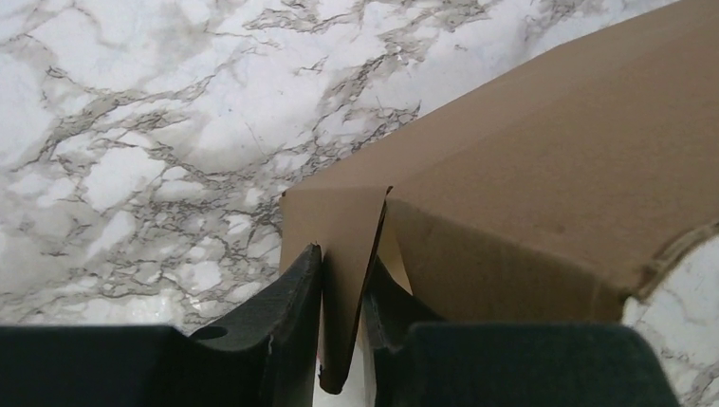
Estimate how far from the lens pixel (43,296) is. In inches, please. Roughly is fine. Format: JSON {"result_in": 11}
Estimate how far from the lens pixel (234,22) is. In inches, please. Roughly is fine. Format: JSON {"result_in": 14}
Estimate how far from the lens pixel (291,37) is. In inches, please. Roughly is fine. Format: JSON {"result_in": 14}
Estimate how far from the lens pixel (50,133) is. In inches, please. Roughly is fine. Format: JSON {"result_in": 12}
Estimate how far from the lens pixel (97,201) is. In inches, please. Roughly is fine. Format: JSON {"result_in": 12}
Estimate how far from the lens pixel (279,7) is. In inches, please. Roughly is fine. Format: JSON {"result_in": 14}
